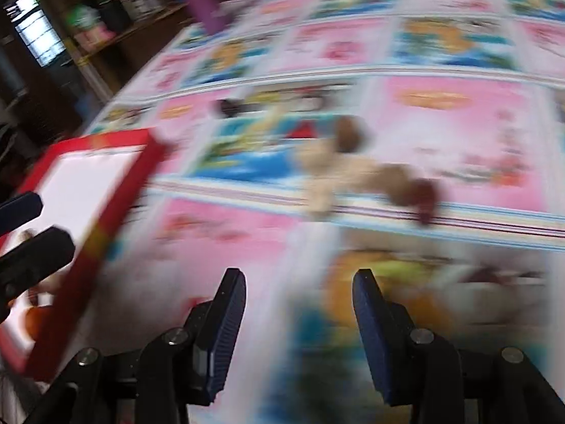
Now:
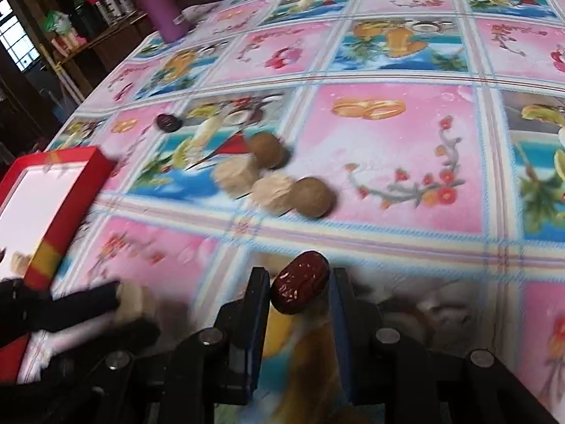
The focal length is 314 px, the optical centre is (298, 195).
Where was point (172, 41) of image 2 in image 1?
[213, 32]
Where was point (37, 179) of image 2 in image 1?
[77, 164]
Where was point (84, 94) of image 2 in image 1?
[112, 87]
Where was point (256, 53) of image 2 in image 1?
[310, 45]
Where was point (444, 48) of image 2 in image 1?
[493, 47]
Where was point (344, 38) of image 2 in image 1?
[398, 34]
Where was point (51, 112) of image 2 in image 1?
[72, 107]
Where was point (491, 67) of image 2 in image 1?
[538, 66]
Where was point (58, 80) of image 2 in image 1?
[81, 76]
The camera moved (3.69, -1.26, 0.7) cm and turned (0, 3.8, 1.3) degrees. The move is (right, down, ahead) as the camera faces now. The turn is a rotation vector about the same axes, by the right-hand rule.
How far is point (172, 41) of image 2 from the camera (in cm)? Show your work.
Same point in image 1: (213, 32)
Lens distortion: too large to triangulate
Estimated depth ≈ 50.5 cm
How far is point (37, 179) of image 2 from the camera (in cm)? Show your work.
Same point in image 1: (77, 164)
Lens distortion: too large to triangulate
Estimated depth ≈ 32.7 cm
